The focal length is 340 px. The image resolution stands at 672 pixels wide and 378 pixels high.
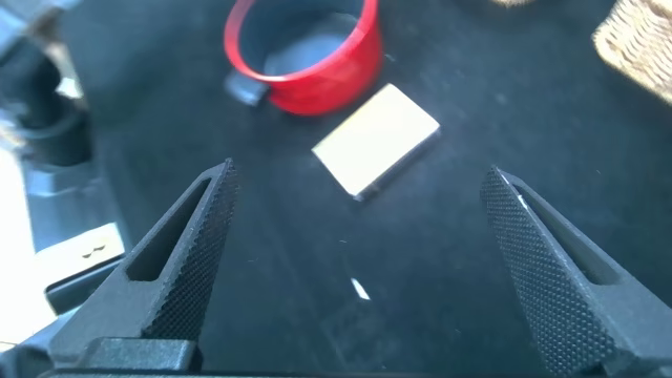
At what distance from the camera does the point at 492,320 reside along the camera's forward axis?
0.244 meters

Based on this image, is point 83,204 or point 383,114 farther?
point 83,204

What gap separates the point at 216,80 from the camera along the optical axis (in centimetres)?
41.1

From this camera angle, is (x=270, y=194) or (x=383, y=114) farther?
(x=270, y=194)

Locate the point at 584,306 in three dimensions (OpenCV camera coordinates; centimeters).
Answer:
(5.6, 2.5, 7.5)

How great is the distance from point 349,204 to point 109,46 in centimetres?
45.7

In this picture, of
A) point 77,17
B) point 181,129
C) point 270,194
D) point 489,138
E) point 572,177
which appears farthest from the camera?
point 77,17

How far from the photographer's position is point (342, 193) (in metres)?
0.314

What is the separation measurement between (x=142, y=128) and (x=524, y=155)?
42.5 centimetres

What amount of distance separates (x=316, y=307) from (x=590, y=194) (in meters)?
0.229

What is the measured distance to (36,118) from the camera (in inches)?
15.72

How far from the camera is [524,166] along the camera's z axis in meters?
0.271

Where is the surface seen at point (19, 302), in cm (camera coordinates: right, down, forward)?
(-37.5, 13.1, 40.3)

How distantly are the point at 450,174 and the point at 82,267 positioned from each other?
0.418 meters

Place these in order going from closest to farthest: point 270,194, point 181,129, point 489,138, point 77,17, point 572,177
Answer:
point 572,177 < point 489,138 < point 270,194 < point 181,129 < point 77,17

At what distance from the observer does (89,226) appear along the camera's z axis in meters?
0.406

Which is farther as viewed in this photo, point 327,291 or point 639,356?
point 327,291

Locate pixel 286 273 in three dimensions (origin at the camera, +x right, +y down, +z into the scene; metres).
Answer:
(-0.043, 0.072, 0.306)

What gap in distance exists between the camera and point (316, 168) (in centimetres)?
33.0

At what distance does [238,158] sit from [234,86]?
0.251ft

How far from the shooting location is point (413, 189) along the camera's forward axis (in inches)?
11.60

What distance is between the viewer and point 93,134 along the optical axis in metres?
0.449

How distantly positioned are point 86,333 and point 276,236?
254mm
